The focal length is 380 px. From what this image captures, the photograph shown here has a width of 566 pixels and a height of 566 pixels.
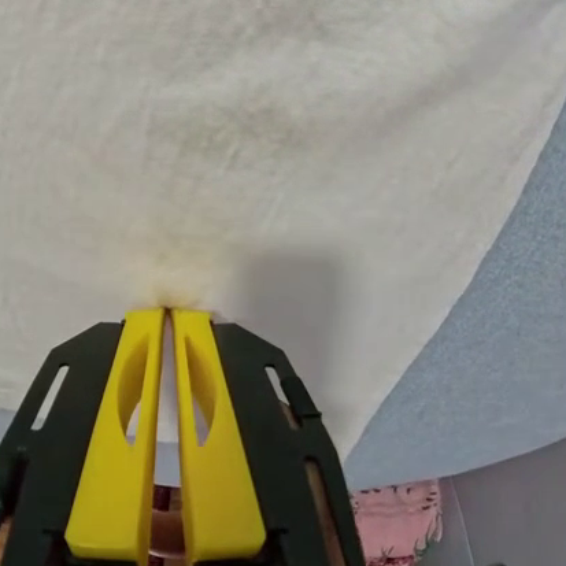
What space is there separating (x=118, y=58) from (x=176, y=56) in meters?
0.020

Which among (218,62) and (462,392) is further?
(462,392)

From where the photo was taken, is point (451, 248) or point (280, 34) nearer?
point (280, 34)

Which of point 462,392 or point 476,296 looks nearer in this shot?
point 476,296

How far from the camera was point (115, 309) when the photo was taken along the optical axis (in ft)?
0.591

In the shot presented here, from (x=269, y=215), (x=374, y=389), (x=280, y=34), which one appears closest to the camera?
(x=280, y=34)

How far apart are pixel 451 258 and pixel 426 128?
2.71 inches

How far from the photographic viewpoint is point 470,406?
0.974ft

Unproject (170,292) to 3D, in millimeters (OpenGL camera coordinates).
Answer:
(-54, -4, -180)

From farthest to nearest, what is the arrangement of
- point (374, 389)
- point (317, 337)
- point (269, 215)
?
point (374, 389) > point (317, 337) > point (269, 215)

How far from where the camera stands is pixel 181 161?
0.466 feet

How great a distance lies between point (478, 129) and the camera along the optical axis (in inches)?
5.86

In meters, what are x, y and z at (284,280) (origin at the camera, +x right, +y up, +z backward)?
(0.001, 0.002, -0.185)

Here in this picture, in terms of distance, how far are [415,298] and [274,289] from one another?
0.252 feet

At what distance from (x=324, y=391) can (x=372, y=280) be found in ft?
0.293

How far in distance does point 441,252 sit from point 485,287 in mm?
51

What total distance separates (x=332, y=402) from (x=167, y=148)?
0.191 meters

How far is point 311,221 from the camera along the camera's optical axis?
167 mm

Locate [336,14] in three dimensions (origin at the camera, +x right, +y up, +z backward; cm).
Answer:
(2.4, 9.3, -11.9)

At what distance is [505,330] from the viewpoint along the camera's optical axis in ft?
0.790

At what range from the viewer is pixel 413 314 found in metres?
0.210

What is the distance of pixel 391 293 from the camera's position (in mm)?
199

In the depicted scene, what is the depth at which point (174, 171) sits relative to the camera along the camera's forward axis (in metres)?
0.144
